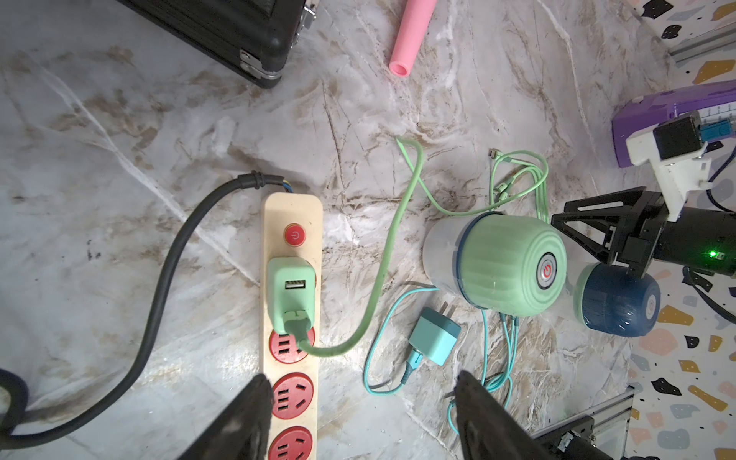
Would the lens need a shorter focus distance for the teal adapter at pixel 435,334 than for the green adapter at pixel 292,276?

No.

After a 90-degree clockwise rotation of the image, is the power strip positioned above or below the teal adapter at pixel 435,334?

Above.

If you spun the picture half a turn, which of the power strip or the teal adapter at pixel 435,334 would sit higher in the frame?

The teal adapter.

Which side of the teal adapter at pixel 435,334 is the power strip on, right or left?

Left.

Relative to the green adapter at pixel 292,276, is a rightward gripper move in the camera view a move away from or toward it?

Away from.

